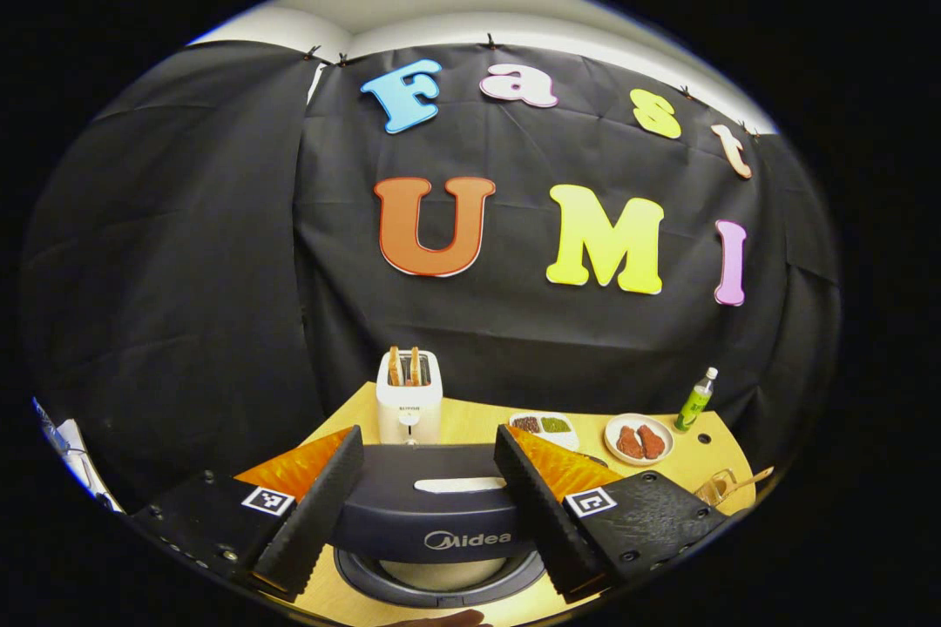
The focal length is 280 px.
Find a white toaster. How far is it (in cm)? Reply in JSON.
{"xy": [408, 401], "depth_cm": 44.2}
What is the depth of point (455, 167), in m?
0.609
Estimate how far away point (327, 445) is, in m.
0.109
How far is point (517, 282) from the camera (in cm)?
66.4
